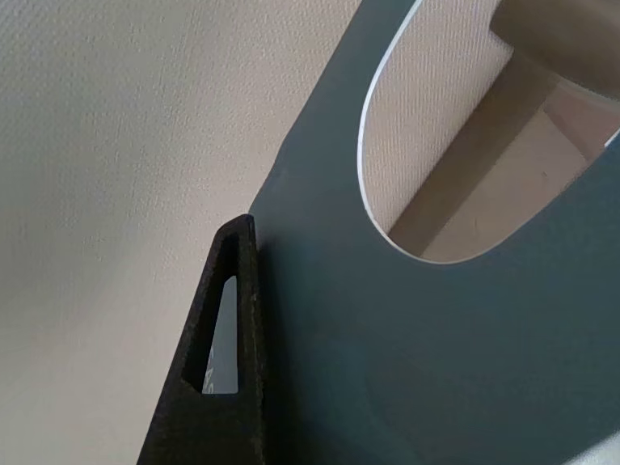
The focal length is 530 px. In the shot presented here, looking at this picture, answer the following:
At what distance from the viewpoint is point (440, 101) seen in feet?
0.658

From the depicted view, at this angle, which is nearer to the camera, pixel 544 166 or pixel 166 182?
pixel 166 182

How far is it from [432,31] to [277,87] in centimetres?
5.5

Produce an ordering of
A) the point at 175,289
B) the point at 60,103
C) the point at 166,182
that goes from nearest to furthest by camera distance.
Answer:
the point at 60,103, the point at 166,182, the point at 175,289

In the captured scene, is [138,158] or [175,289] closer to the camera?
[138,158]

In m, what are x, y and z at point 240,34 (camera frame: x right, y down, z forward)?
(-0.017, -0.049, 0.131)

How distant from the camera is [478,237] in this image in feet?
0.831

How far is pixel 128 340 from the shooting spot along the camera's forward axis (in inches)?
8.44

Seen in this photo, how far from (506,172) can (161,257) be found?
14.1 cm

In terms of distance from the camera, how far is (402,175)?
0.228m

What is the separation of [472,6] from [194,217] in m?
0.109

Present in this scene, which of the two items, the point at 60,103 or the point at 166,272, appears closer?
the point at 60,103

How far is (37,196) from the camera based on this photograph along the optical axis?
0.133m

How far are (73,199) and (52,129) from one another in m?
0.025

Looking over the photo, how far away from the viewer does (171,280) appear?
0.647ft

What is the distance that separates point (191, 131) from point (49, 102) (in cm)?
4.0

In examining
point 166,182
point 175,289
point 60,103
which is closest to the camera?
point 60,103

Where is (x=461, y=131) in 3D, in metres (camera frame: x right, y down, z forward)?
(0.059, -0.039, 0.221)

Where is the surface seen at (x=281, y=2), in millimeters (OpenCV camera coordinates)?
(-7, -56, 131)

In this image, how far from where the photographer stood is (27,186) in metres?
0.128

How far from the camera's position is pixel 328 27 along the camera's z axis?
14.5cm

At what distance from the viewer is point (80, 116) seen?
123 mm
